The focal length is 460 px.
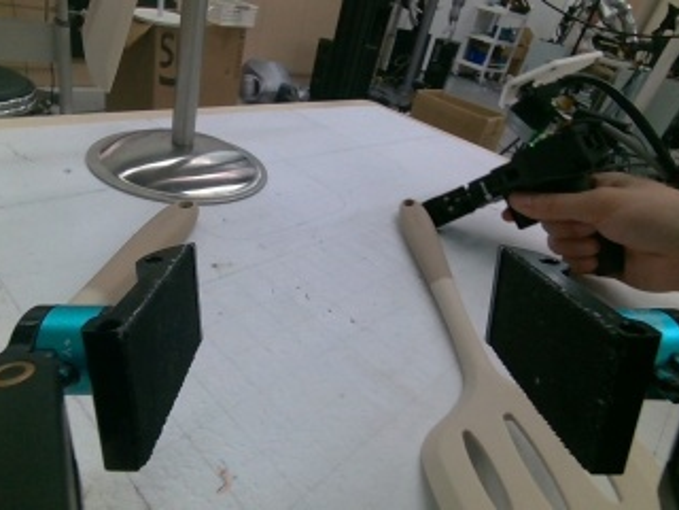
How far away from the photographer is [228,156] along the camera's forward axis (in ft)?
1.32

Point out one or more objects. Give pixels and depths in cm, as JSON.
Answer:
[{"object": "slotted spatula", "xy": [463, 324], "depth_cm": 28.6}]

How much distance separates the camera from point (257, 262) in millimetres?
293

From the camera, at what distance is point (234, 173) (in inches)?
15.03

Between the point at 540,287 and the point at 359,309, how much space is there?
191 millimetres

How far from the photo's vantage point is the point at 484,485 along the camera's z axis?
19.9 centimetres

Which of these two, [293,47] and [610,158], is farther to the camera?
[293,47]

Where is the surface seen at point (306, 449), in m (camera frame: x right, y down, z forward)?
(-0.014, 0.080, 0.189)

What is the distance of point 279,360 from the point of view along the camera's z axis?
227 millimetres

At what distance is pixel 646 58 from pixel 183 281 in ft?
12.22

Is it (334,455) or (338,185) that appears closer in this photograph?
(334,455)

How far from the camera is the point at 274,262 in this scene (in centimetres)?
29.8

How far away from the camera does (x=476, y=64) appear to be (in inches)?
174.67

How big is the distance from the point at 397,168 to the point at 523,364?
1.405 feet

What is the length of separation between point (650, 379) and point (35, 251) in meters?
0.28

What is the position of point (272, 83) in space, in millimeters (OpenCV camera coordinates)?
(-360, -911, 2433)

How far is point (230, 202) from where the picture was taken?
35.1 centimetres

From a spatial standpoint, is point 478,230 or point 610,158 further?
point 478,230
